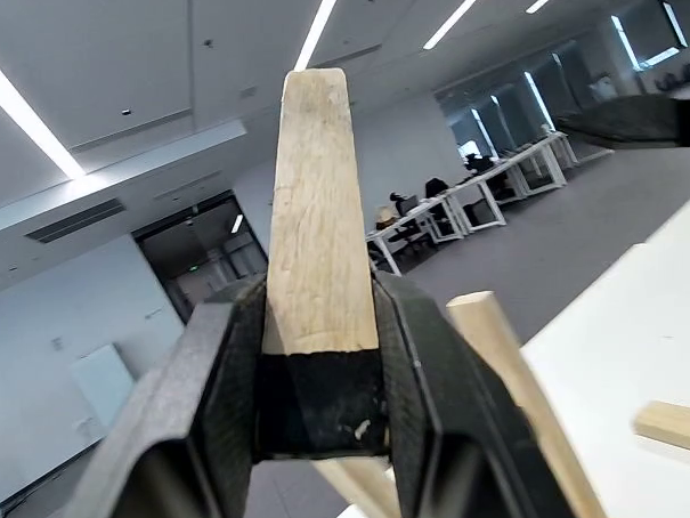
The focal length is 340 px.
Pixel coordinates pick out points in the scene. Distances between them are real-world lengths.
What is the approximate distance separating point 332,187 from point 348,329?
5.0 cm

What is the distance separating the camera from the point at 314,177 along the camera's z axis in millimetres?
115

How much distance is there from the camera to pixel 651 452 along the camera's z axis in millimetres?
347

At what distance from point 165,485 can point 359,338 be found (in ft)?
0.153

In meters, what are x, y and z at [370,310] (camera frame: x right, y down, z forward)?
(0.006, 0.013, 0.086)

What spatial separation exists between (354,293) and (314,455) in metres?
0.038

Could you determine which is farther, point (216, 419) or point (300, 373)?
point (300, 373)

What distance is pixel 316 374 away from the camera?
0.255 feet

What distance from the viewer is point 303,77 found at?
14.3 cm

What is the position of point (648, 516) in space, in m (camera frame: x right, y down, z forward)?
(0.268, 0.227, 0.292)

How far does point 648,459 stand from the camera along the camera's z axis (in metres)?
0.342

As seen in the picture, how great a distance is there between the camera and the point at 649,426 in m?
0.363

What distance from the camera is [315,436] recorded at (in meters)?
0.072

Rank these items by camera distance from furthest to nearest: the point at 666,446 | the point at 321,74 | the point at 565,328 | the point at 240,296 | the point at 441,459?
1. the point at 565,328
2. the point at 666,446
3. the point at 321,74
4. the point at 240,296
5. the point at 441,459

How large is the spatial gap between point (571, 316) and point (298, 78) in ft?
2.383

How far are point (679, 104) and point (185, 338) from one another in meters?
0.248

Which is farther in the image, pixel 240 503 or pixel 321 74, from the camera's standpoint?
pixel 321 74

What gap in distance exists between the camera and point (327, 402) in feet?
0.246

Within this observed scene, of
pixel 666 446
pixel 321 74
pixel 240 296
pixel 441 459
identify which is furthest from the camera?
pixel 666 446

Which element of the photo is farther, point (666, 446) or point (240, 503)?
point (666, 446)

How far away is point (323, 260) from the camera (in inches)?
3.76

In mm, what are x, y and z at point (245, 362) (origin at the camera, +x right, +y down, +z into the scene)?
(-20, 21, 69)

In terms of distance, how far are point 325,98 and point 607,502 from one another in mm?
436
